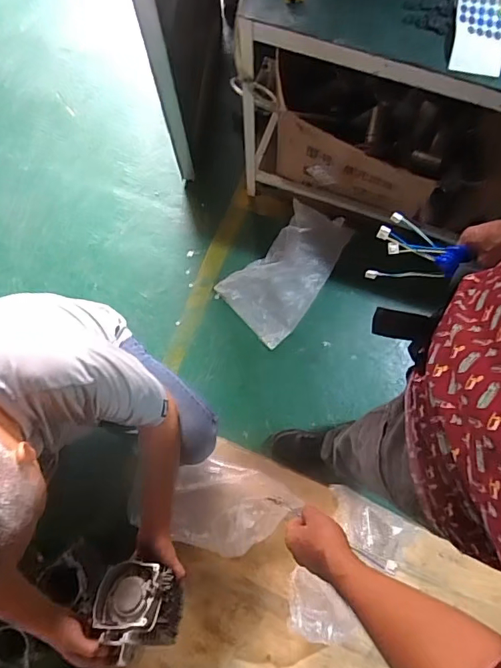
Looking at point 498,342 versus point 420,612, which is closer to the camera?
point 498,342

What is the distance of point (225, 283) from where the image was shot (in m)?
1.533

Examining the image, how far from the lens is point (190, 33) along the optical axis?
1835 mm

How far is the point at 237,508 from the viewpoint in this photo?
3.888 feet

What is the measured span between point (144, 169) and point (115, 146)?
162 millimetres

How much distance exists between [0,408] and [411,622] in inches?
24.15

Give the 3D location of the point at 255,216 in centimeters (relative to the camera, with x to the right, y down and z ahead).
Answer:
(1.8, -42.8, 163.4)

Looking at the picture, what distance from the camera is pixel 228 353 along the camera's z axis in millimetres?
1465

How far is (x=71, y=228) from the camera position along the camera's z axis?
5.324 feet

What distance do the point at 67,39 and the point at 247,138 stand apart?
40.16 inches

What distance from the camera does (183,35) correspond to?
1818mm

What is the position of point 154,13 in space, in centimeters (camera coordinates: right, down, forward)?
(-23.5, -78.6, 110.4)

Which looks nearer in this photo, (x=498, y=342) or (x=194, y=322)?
(x=498, y=342)

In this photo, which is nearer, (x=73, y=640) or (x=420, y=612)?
(x=420, y=612)

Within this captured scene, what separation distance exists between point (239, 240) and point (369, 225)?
45.2 centimetres

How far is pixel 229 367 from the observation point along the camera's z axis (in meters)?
1.459

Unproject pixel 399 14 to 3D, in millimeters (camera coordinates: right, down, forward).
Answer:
(313, -673, 948)

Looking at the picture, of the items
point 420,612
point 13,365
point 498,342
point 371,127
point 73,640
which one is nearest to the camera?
point 498,342

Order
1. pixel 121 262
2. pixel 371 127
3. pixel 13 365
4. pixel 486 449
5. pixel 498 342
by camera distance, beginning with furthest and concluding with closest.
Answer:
pixel 121 262 > pixel 371 127 > pixel 13 365 > pixel 498 342 > pixel 486 449

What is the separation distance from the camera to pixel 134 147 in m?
1.696

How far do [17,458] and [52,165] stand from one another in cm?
141.4

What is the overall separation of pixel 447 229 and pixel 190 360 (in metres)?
0.920

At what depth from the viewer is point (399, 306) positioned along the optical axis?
1544 mm
